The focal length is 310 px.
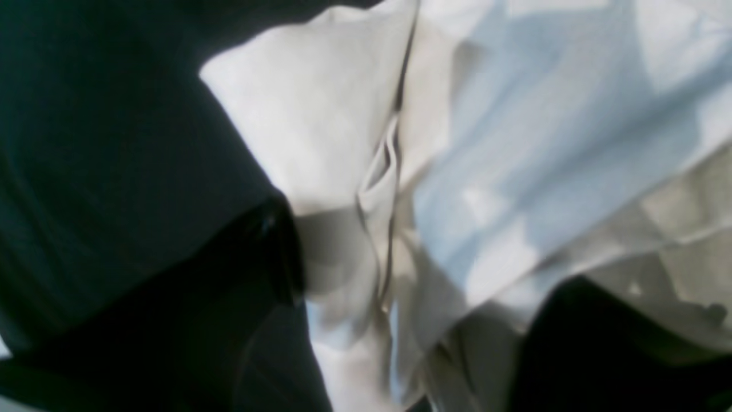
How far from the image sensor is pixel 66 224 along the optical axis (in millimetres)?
205

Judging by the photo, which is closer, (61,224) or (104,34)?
(104,34)

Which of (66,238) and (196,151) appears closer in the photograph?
(196,151)

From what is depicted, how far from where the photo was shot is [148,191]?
0.570 feet

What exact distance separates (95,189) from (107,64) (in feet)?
0.267

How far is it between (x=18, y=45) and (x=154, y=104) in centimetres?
7.2

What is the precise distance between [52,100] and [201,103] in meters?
0.089

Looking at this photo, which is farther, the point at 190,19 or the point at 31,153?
the point at 31,153

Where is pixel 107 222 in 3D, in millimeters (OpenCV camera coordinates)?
(-168, 9, 195)

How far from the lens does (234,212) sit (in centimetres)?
16.7

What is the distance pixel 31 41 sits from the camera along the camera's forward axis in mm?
140

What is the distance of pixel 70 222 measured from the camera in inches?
8.01

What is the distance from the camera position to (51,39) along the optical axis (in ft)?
0.453

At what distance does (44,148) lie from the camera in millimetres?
174

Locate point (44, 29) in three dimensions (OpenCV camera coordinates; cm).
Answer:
(-14.8, -8.1, 13.6)

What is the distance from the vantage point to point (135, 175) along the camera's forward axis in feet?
0.557

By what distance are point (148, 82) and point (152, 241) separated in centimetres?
10.3
